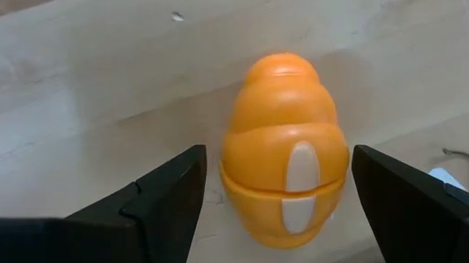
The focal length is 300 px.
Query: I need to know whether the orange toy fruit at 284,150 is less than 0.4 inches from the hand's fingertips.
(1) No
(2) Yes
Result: 1
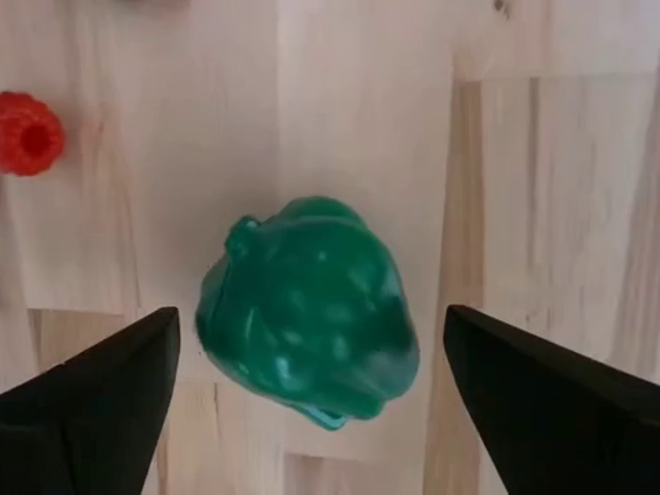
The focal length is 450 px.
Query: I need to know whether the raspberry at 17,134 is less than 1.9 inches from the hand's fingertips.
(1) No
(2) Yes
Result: 1
